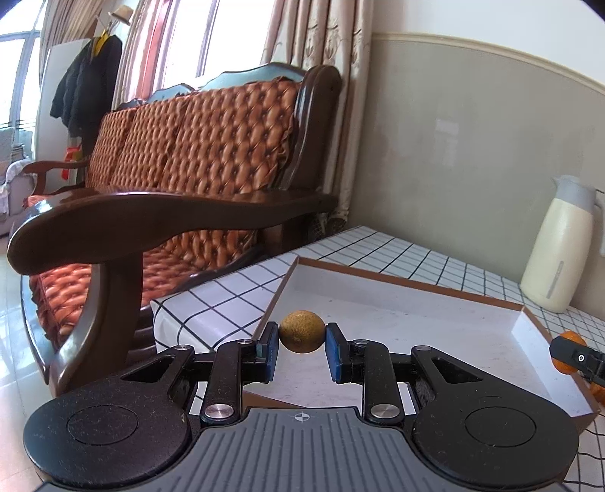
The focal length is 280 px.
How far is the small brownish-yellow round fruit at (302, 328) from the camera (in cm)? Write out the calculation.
Actual size ≈ 2.1 cm
Endpoints: (302, 310), (302, 353)
Size in the image = 353 − 310 = 43 px
Distance = focal length × actual size / size in the image = 280 × 2.1 / 43 = 13.7 cm
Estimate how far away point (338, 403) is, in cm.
20.2
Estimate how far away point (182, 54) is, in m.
1.20
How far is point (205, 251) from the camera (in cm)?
71.0
